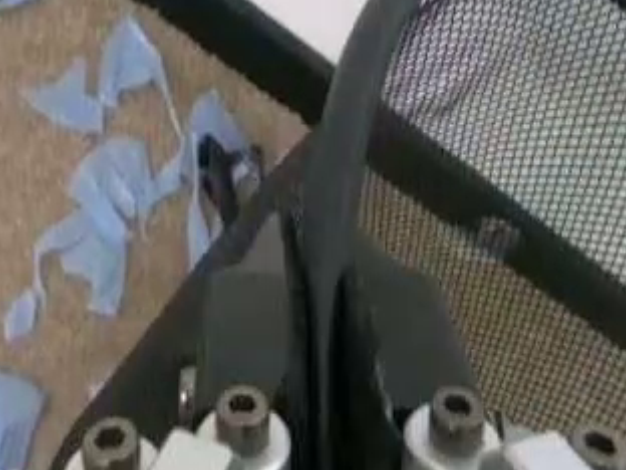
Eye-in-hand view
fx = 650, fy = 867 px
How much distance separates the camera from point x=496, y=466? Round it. 0.08 meters.
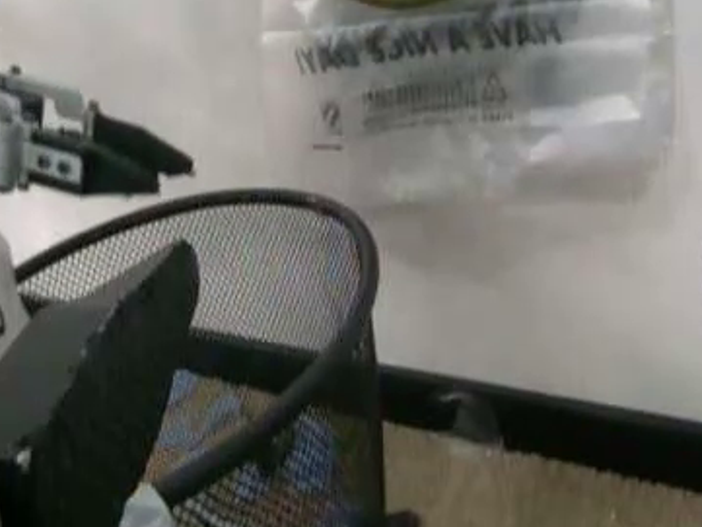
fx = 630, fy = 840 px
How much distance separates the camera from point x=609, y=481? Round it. 0.53 meters.
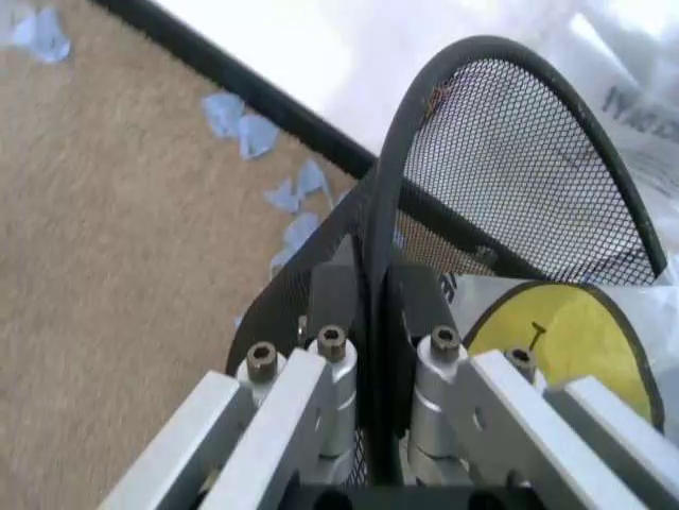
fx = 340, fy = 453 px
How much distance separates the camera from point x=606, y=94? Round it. 0.28 meters.
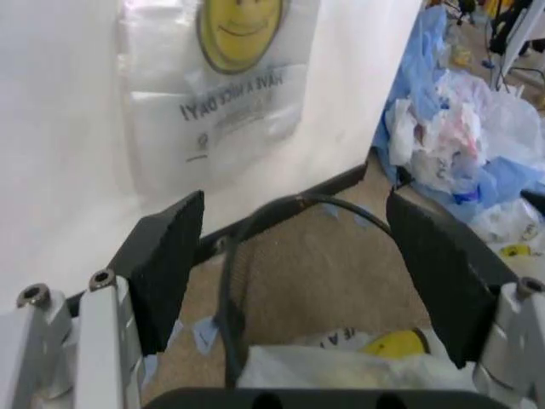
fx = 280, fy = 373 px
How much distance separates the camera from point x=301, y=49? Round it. 0.49 meters.
